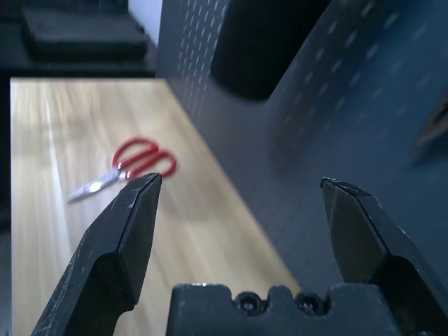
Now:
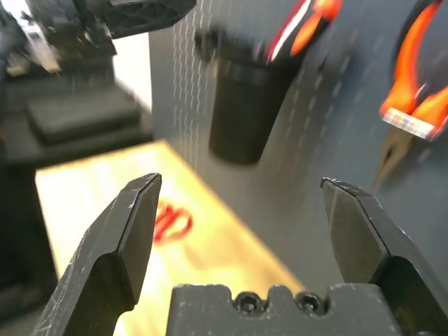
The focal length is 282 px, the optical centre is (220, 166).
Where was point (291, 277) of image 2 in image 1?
[270, 248]
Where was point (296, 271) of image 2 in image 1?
[277, 243]
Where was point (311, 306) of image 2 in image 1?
on the gripper
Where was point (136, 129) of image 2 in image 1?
[139, 64]
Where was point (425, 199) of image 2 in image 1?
out of view
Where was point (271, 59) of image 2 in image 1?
out of view
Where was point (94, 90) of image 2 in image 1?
[101, 12]
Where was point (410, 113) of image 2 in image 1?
out of view
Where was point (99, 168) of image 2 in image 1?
[86, 91]
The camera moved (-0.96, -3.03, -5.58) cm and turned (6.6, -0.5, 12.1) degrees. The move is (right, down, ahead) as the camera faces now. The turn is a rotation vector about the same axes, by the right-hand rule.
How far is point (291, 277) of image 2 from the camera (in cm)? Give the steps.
In image 1: (270, 248)
Lens distortion: small
Corrected for the turn = (270, 248) rotated by (-6.6, 0.5, -12.1) degrees = (295, 271)
Shift in y = 271 - 277 = -6 px, too small to triangulate
Estimated depth: about 42.1 cm
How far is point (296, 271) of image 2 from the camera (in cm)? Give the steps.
In image 1: (277, 243)
Lens distortion: small
Corrected for the turn = (277, 243) rotated by (-6.6, 0.5, -12.1) degrees = (301, 264)
Shift in y = 264 - 271 = -7 px, too small to triangulate
Estimated depth: about 40.8 cm
